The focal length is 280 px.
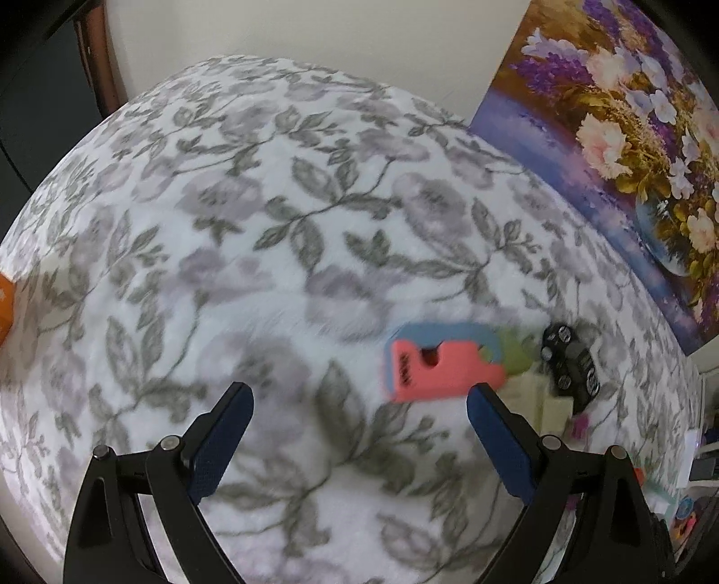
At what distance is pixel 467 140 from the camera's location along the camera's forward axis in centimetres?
25.5

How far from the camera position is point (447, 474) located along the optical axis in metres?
0.14

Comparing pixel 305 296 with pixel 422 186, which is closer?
pixel 305 296

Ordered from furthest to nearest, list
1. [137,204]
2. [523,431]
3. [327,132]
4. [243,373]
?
[327,132], [137,204], [243,373], [523,431]

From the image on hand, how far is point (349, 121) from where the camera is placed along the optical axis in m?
0.23

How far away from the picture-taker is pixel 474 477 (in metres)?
0.14

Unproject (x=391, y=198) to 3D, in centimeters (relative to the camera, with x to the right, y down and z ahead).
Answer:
(2.6, -8.5, 19.9)

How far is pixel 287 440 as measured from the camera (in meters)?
0.13

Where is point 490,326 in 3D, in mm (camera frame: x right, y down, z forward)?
(83, 11, 159)

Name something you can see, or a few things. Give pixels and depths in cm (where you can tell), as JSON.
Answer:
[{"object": "orange box", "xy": [6, 310]}, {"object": "toy car", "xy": [569, 364], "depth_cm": 15.0}, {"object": "pink block", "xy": [443, 369], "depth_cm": 13.7}]

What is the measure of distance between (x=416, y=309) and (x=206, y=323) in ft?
0.40

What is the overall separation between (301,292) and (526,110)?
313mm

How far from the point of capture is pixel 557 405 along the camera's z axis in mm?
133

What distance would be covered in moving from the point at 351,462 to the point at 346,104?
33.0cm

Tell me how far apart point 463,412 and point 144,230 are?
0.846ft

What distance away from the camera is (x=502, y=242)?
7.96 inches

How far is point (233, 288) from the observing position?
15.3 cm

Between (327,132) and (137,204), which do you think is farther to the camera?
(327,132)
